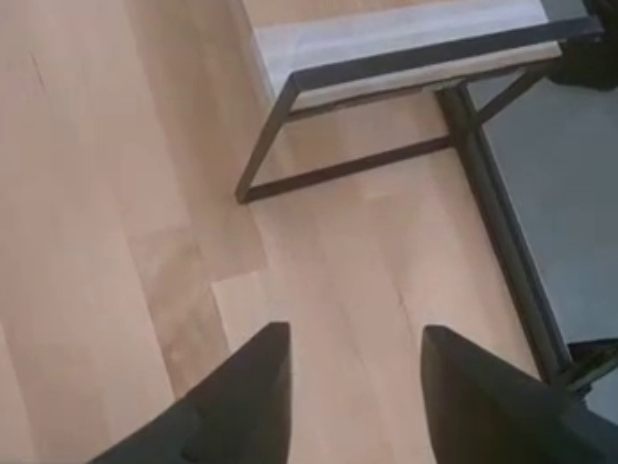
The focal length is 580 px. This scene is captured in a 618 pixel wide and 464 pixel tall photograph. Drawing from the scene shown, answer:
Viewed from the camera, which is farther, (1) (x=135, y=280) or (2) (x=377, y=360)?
(2) (x=377, y=360)

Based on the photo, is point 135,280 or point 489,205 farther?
point 489,205

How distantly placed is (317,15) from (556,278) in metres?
1.324

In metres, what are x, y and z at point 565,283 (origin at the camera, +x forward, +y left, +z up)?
(1.472, -0.653, -0.133)

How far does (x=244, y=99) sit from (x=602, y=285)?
134.7 centimetres

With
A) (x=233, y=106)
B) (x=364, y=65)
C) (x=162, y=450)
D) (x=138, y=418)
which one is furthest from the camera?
(x=233, y=106)

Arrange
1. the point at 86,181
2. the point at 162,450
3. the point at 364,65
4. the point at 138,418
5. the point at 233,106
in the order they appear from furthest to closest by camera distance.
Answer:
the point at 233,106 > the point at 86,181 > the point at 138,418 > the point at 364,65 > the point at 162,450

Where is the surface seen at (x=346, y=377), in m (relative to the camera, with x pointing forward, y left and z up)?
(0.430, -0.028, -0.109)

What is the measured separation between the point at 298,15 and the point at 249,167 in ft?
0.360

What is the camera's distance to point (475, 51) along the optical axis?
0.319m

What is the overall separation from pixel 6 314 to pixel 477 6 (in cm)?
35.8

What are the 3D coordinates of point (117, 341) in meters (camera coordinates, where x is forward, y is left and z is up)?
(0.391, 0.130, -0.074)

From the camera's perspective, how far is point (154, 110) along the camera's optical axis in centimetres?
44.2

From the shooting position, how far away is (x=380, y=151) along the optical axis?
0.489m

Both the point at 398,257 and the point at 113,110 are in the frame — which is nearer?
the point at 113,110

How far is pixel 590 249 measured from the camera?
1.523 m

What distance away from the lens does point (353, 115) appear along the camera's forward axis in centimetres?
49.1

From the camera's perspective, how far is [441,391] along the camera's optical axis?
92 millimetres

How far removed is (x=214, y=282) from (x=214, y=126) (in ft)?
0.399

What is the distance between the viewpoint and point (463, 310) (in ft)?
1.548

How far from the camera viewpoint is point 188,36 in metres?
0.466

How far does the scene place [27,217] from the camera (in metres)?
0.396

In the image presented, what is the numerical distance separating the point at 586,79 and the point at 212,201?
1557mm
